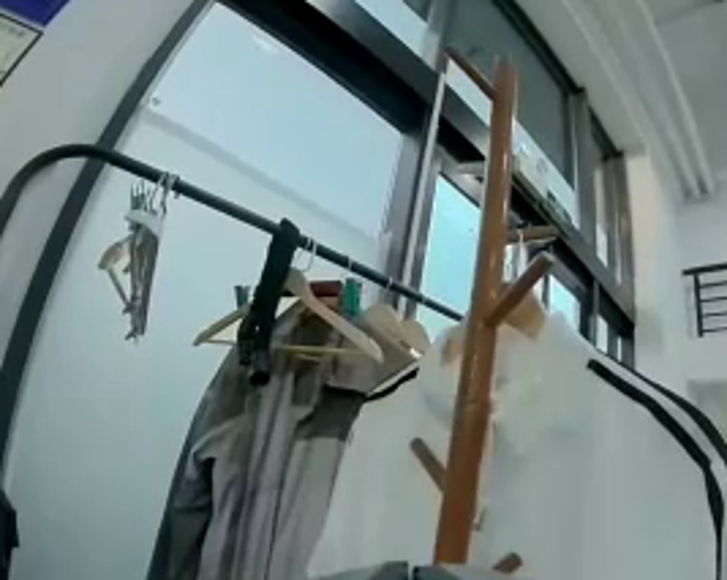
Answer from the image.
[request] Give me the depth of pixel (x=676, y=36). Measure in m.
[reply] Its depth is about 3.229 meters.
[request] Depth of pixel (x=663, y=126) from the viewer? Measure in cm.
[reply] Pixel (x=663, y=126) sits about 348.5 centimeters away.
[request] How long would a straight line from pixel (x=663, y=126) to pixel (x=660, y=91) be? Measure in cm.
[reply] Just about 43.8 centimeters.
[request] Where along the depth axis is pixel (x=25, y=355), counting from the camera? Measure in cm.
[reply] It's 68.1 centimeters away.
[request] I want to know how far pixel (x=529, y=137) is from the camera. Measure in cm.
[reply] The camera is 260.6 centimeters from pixel (x=529, y=137).
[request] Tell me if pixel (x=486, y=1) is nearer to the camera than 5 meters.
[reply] Yes.
